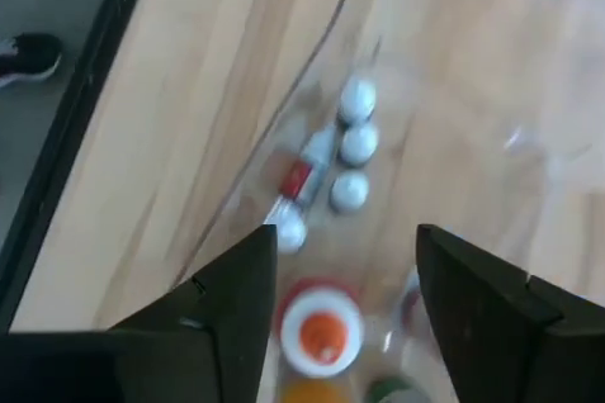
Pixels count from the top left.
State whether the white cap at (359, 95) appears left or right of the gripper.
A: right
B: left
A
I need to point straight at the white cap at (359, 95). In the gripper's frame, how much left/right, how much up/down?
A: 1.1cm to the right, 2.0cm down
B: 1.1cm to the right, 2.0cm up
B
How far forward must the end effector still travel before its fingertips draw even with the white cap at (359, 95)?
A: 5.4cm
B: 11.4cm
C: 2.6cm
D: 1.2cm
B
